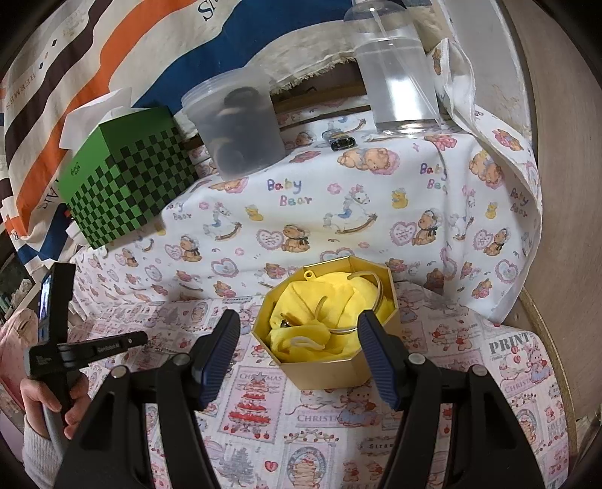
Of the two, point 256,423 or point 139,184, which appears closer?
point 256,423

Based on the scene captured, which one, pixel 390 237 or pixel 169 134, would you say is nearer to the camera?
pixel 390 237

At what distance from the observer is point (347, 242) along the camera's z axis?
0.703 feet

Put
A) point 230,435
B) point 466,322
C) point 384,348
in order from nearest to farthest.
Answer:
point 384,348 < point 230,435 < point 466,322

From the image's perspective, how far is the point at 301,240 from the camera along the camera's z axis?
0.746 ft

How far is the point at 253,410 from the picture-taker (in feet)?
0.514

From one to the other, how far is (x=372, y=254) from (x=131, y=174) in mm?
269

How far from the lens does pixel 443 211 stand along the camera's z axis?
176 mm

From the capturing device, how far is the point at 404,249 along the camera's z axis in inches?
8.07

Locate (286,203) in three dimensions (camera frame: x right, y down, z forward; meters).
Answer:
(-0.011, -0.043, 0.196)

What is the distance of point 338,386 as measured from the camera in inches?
5.87

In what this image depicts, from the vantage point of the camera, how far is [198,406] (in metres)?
0.060

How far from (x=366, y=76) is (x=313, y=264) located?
0.197m

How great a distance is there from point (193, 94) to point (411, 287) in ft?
0.954

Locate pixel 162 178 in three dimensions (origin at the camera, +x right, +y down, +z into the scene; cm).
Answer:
(-17.1, -9.4, 24.0)

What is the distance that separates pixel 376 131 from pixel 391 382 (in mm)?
217

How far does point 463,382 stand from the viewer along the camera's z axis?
0.059m
